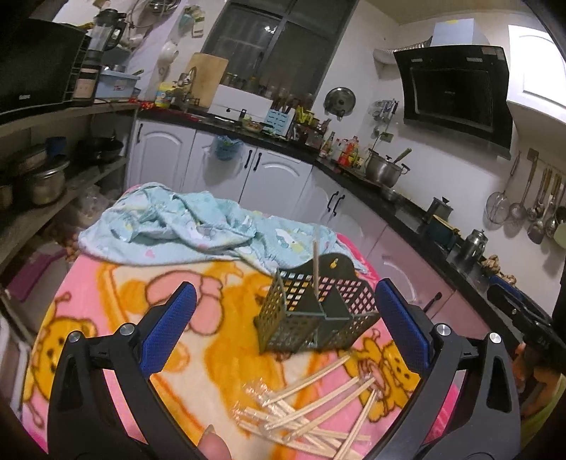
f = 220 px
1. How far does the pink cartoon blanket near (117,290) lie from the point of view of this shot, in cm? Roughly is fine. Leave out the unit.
27
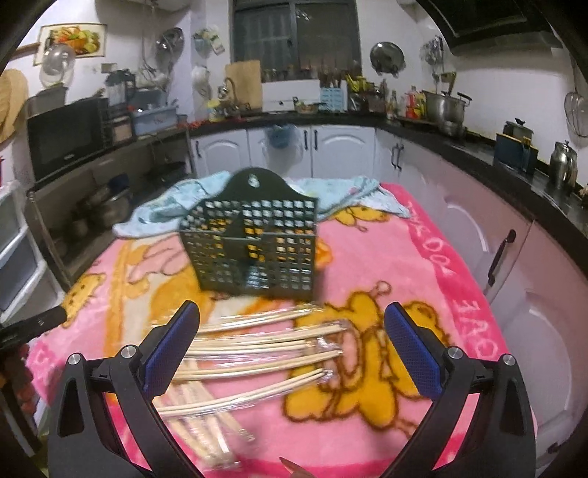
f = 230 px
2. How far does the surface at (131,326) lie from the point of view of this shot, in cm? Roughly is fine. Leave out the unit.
26
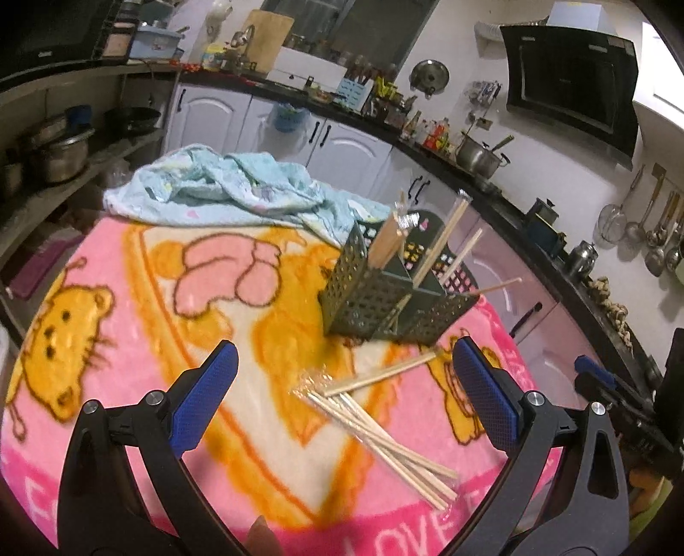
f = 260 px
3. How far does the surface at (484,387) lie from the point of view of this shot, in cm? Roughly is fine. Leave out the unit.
8
